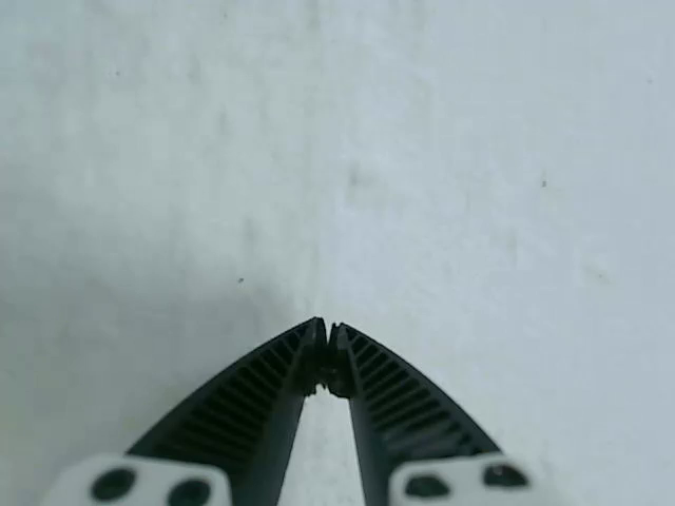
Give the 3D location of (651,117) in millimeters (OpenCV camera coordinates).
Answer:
(141, -63, 222)

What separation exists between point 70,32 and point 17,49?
0.01 metres

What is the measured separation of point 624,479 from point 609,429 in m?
0.03

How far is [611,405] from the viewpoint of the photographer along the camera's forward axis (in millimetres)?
207

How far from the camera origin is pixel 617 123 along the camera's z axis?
0.703ft

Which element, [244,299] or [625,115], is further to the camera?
[625,115]

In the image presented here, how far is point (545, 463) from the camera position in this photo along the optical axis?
7.54 inches

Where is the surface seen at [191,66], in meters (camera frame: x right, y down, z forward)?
(-0.046, -0.055, 0.141)

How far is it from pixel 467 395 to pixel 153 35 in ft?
0.52

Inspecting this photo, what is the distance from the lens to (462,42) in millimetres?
184

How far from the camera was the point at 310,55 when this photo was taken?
0.515 ft

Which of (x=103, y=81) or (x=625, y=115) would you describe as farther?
(x=625, y=115)

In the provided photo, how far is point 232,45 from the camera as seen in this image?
14.6 cm

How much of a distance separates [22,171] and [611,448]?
0.24 meters

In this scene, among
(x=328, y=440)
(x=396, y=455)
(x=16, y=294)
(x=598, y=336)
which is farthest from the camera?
(x=598, y=336)

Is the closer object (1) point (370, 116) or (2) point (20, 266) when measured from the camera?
(2) point (20, 266)

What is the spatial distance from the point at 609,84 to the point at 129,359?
0.22m

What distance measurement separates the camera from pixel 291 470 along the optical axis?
0.15 meters

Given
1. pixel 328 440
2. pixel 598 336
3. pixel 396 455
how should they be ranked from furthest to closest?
pixel 598 336, pixel 328 440, pixel 396 455

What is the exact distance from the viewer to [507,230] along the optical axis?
0.626 feet

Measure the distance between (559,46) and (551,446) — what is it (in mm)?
167

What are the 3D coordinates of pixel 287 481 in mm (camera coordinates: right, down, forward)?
(-19, 71, 149)

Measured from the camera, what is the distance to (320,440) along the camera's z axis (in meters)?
0.15
